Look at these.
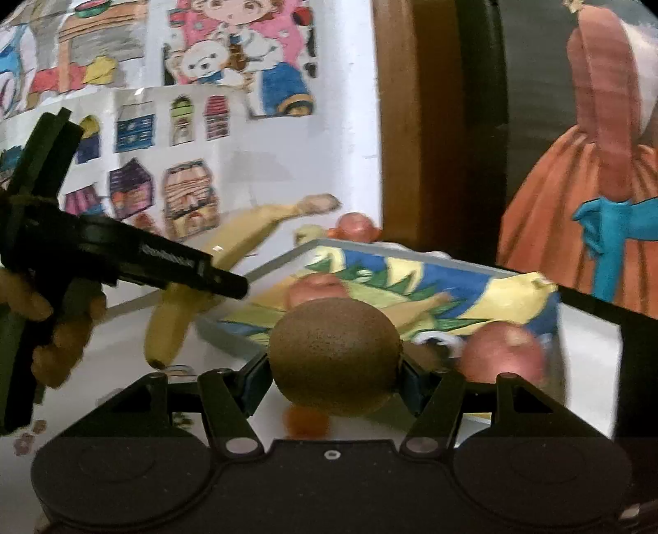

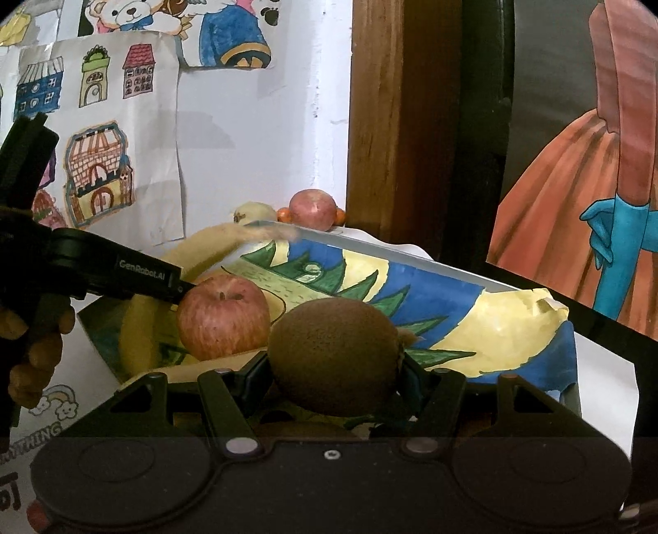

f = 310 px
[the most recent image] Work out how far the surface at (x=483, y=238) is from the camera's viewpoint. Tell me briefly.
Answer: 54.3 cm.
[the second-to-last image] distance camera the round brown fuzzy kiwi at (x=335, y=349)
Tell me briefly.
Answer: 10.8 cm from the camera.
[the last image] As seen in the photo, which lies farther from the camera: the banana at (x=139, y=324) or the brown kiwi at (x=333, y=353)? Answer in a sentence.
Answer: The banana is the more distant one.
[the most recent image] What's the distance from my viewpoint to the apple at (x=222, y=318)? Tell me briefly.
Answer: 17.9 cm from the camera.
